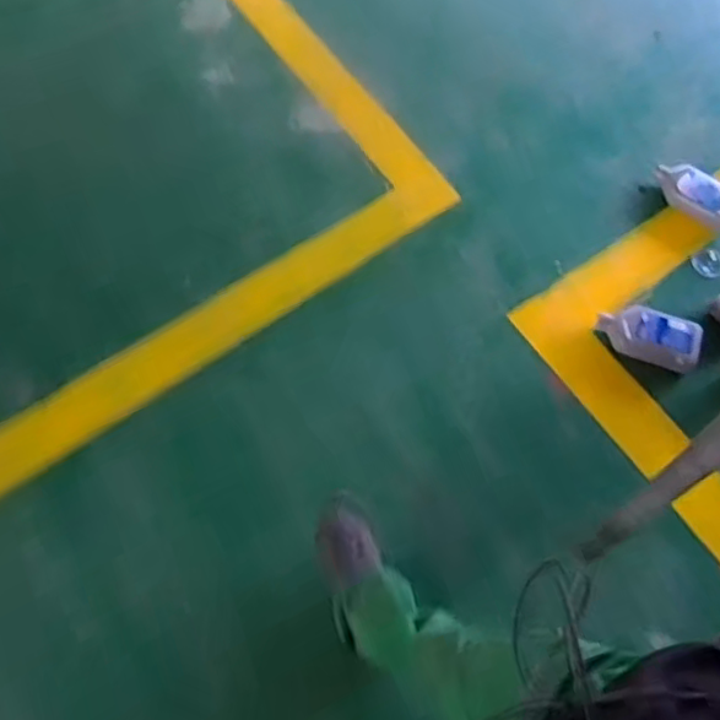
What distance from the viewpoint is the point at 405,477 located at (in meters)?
1.497

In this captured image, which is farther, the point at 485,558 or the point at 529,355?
the point at 529,355

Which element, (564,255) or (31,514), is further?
(564,255)

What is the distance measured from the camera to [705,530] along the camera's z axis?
1391 millimetres

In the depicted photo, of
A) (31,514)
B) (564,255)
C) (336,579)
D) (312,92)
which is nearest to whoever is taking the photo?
(336,579)

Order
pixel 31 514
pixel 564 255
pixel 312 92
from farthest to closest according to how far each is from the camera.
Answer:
pixel 312 92 > pixel 564 255 > pixel 31 514

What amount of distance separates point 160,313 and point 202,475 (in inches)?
16.74

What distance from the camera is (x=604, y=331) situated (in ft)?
5.018

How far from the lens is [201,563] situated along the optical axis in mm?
1409

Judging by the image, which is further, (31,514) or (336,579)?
(31,514)

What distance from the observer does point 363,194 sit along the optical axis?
1722mm

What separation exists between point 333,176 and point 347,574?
36.30 inches

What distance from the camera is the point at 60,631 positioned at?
148.1cm

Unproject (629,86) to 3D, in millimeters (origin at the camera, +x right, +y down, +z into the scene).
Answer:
(725, -734, 1769)

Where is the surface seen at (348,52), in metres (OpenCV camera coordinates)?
(-0.033, -0.887, 1.920)

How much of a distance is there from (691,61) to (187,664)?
1829 mm

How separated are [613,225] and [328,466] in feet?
2.871

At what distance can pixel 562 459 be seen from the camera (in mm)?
1492

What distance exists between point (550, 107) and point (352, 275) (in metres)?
0.699

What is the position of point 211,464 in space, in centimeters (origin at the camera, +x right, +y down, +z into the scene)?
(-27.6, 18.3, 140.9)

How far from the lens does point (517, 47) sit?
1828 mm

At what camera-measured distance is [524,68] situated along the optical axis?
1799 millimetres

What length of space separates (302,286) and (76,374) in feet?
1.682
